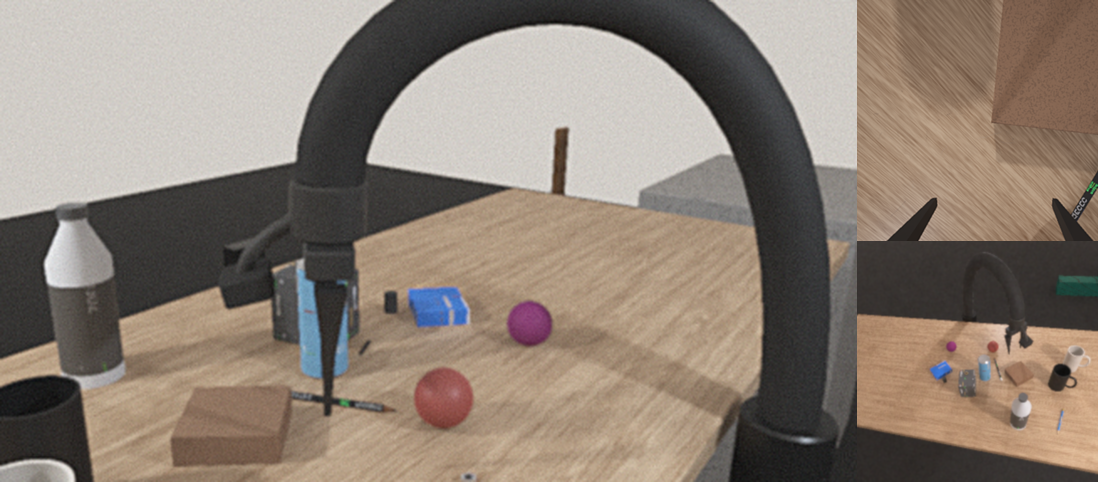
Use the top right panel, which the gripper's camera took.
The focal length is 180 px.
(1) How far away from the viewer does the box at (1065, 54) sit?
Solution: 11.7 centimetres
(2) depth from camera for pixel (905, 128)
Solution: 17.3 centimetres
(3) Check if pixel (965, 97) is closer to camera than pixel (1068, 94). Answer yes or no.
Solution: no
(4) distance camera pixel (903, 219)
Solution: 18.5 centimetres
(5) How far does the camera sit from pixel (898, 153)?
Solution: 17.7 centimetres
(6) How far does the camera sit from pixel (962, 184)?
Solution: 17.2 centimetres
